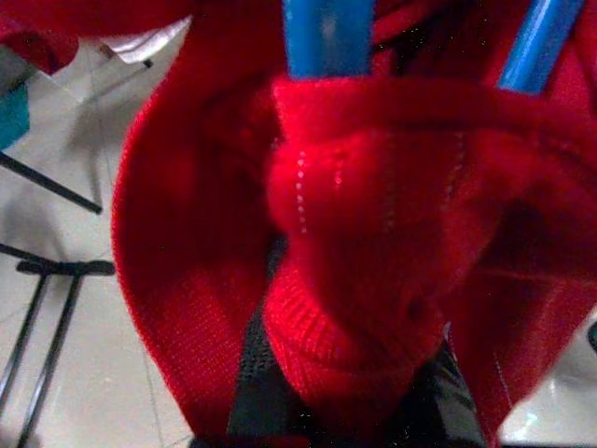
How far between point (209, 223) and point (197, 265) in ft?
0.036

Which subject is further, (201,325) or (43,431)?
(43,431)

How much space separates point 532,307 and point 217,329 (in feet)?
0.247

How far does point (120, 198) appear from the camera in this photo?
0.073m

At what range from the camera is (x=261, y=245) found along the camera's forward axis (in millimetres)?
94

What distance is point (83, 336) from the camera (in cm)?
87.7

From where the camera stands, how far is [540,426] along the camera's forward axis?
0.560 metres

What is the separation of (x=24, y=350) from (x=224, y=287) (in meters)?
1.084

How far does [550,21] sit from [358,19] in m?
0.040

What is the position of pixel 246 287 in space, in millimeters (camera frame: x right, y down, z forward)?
(-14, 15, 95)

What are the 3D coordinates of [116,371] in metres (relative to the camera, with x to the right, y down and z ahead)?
(-0.411, 0.319, 0.825)

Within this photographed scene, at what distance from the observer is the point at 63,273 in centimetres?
91.4

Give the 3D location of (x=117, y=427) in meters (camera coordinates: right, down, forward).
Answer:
(-0.389, 0.419, 0.785)

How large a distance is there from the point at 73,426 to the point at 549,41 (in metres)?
1.040

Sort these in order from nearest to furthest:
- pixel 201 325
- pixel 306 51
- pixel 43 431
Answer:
1. pixel 306 51
2. pixel 201 325
3. pixel 43 431

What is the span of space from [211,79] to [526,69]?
55mm

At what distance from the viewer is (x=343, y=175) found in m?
0.048

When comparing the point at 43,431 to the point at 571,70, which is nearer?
the point at 571,70

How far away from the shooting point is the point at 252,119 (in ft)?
0.225

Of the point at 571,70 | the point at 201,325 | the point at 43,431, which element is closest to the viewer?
the point at 571,70

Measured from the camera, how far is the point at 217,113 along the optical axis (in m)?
0.071

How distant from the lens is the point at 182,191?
79mm

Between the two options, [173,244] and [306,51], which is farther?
[173,244]
